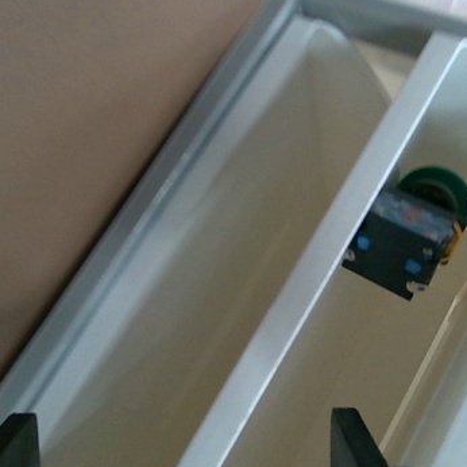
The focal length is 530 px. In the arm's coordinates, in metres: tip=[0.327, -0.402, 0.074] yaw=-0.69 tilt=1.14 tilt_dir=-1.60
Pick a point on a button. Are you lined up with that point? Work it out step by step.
Button: at (413, 266)
Where the gripper would land if lowered vertically: (187, 424)
Gap right in the image ~ 0.102 m
Gap up in the image ~ -0.004 m
Image right, in the arm's axes = (cos(yaw), sin(yaw)) = (cos(-0.69), sin(-0.69)) = (0.771, -0.637)
Image up, in the arm's axes = (-sin(yaw), cos(yaw)) = (0.637, 0.771)
Move = gap right * image right + gap up * image up = 0.102 * (0.771, -0.637) + (-0.004) * (0.637, 0.771) = (0.076, -0.068) m
New position = tip + move = (0.327, -0.402) + (0.076, -0.068) = (0.403, -0.470) m
Length of the move = sqrt(0.076**2 + (-0.068)**2) = 0.102 m
Lined up (within 0.02 m)? 0.102 >= 0.02, so no
